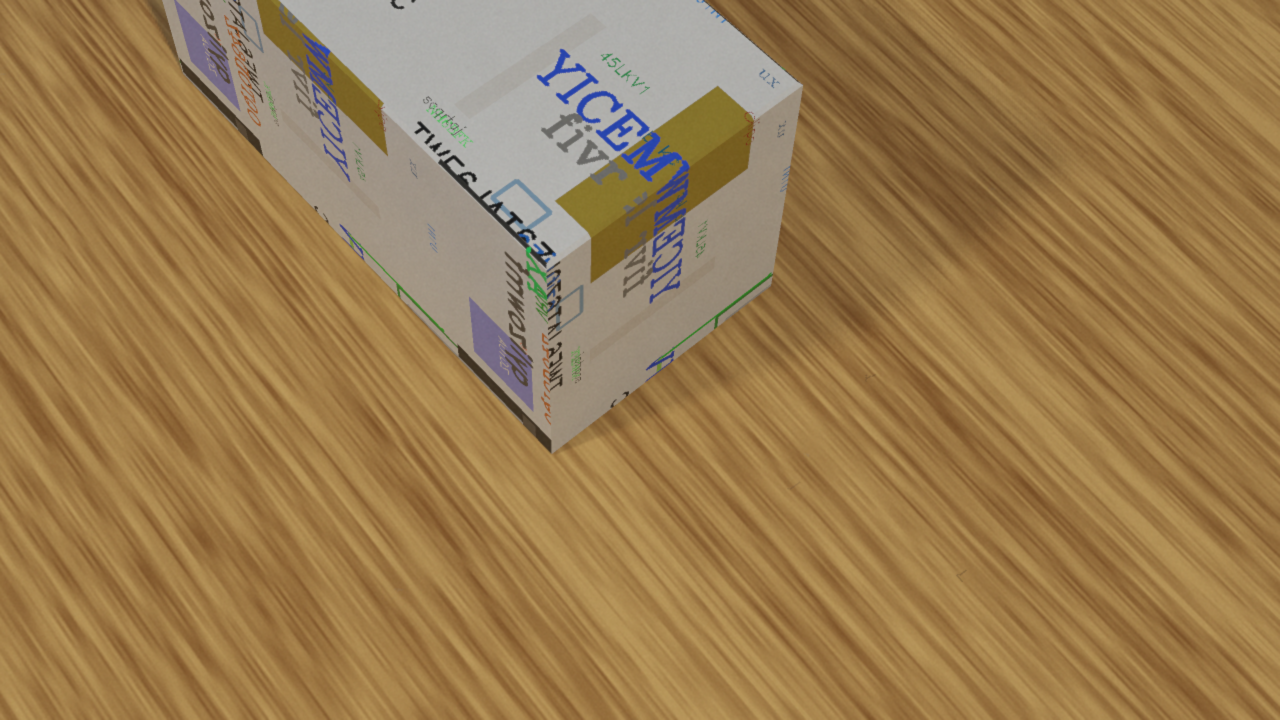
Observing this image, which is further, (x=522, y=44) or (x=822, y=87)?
(x=822, y=87)

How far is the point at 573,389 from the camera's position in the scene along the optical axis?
1.219ft

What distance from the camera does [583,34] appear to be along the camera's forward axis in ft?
1.157

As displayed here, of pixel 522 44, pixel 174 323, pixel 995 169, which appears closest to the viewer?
pixel 522 44

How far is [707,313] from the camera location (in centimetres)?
39.4

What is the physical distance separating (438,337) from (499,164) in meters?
0.072

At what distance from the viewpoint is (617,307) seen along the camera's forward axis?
359 mm

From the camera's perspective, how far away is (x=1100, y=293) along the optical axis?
0.411 meters

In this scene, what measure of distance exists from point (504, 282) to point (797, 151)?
105 mm

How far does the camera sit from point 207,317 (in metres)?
0.402

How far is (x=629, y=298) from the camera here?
36.0cm

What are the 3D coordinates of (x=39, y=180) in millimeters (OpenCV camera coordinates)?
(-132, -39, 418)

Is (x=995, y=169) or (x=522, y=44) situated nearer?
(x=522, y=44)

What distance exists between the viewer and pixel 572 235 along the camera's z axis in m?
0.330

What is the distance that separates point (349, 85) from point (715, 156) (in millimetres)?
69

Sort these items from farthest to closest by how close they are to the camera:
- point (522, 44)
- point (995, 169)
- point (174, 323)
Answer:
point (995, 169) > point (174, 323) > point (522, 44)

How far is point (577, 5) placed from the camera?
0.356 metres

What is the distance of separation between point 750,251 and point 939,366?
0.160 feet

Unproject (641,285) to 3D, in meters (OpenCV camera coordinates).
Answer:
(0.000, -0.014, 0.360)

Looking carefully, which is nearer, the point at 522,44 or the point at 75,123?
the point at 522,44

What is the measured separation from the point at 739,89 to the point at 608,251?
0.039 metres

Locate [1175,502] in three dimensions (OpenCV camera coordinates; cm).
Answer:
(10.8, 2.9, 38.6)

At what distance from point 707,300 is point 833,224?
0.045 m
